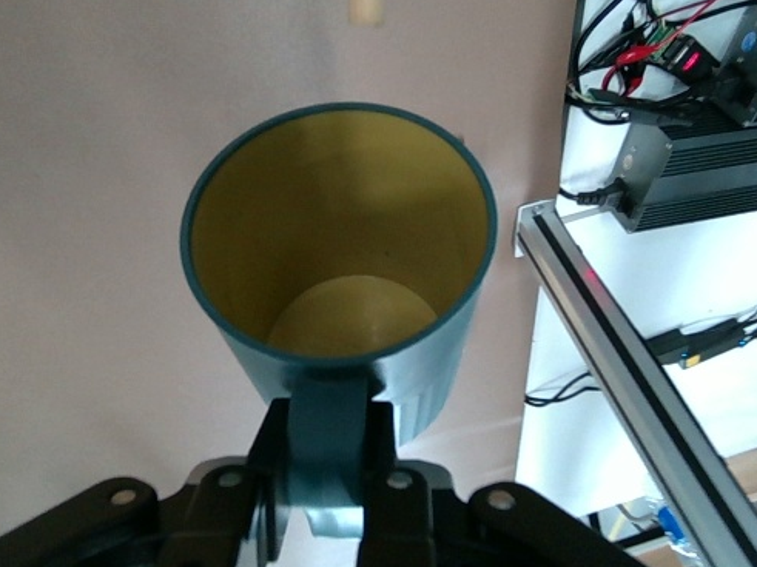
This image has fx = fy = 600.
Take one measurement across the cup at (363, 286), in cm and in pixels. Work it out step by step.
Real size: about 10.0 cm
Endpoints: (283, 115), (428, 422)
Size in pixels = sqrt((428 - 283)^2 + (422 - 115)^2) = 340 px
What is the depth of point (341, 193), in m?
0.189
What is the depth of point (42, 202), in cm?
46.9
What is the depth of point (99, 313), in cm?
57.2
